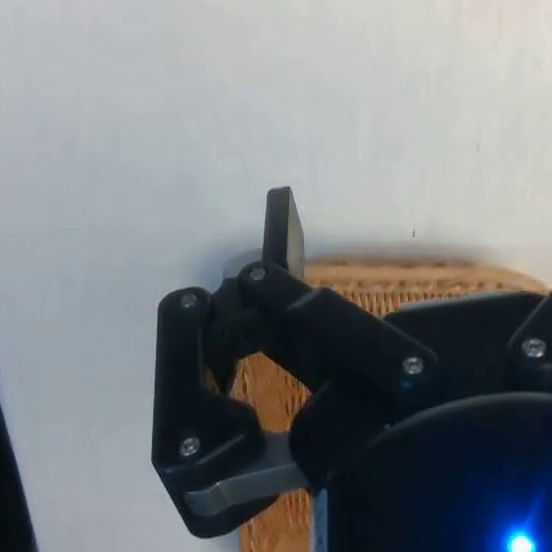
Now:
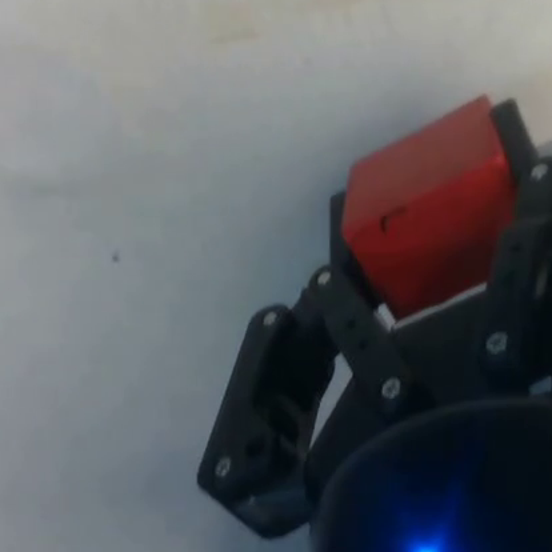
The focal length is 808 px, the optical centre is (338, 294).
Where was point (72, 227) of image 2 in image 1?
out of view
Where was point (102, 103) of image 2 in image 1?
out of view
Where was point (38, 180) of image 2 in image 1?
out of view
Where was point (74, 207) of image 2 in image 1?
out of view
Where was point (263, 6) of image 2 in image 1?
out of view
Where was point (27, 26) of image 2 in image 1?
out of view
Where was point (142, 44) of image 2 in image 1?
out of view
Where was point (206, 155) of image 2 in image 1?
out of view
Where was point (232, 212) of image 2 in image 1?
out of view
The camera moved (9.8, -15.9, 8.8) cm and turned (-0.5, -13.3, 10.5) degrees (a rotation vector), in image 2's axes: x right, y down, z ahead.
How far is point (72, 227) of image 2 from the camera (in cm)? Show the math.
Match in image 1: out of view, so can't triangulate
Estimated depth ≈ 35.1 cm
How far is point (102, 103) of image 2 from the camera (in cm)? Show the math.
Match in image 1: out of view, so can't triangulate
Estimated depth ≈ 32.0 cm
